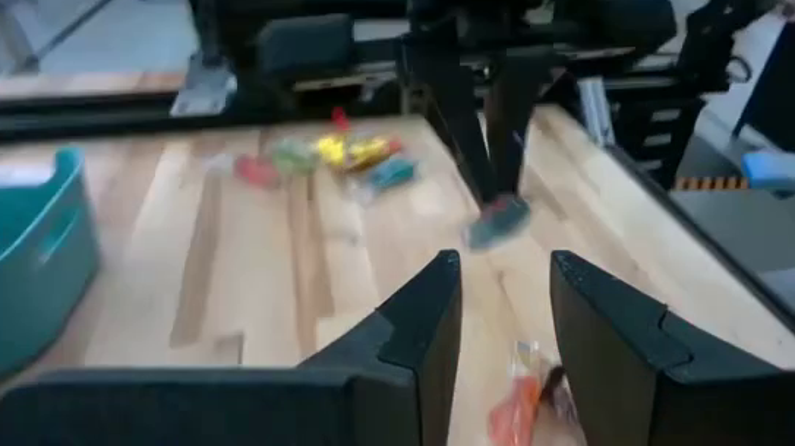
If we only count the gripper's forward direction, how far is the blue bin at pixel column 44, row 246 from the fingertips?
roughly 0.136 meters
Which way is the blue bin, left or right of the gripper jaws?
left
